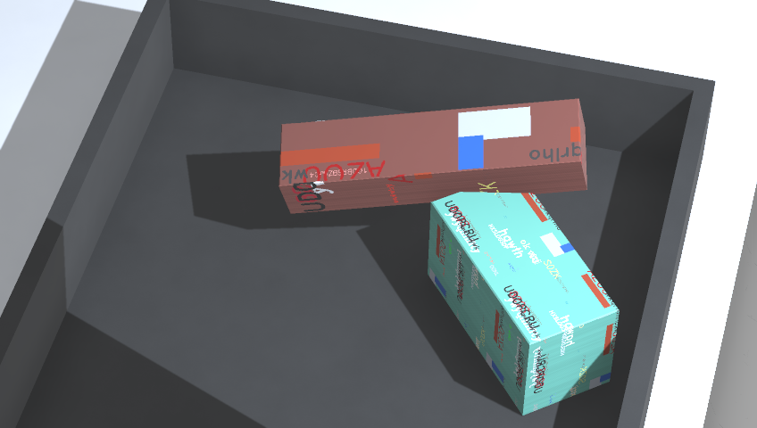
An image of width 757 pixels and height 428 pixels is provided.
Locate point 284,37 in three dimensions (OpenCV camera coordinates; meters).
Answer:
(-0.067, -0.125, 1.700)

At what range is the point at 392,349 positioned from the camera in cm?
157.6

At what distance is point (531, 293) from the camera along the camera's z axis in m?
1.514

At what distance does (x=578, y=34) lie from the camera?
1.788 metres

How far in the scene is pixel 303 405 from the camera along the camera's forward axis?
1.544m

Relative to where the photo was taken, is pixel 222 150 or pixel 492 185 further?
pixel 222 150

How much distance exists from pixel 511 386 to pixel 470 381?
3.2cm

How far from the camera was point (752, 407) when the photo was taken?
1159 millimetres

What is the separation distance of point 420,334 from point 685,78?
0.850 ft

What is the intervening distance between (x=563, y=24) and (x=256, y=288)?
13.58 inches

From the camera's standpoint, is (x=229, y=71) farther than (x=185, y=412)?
Yes

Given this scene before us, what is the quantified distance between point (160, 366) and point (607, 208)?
333 mm

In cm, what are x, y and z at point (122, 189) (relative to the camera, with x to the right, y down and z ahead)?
(-17.7, -1.7, 166.9)

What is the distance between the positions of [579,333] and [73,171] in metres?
0.350

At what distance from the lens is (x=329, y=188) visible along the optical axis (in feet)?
5.155

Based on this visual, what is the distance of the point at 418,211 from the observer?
1.659 m

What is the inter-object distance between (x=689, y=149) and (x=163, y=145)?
0.371 m

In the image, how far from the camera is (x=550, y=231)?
61.04 inches

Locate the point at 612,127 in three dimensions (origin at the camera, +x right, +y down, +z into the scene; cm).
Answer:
(16.4, -6.1, 168.5)

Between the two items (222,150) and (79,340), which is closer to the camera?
(79,340)

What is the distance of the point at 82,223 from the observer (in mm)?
1591
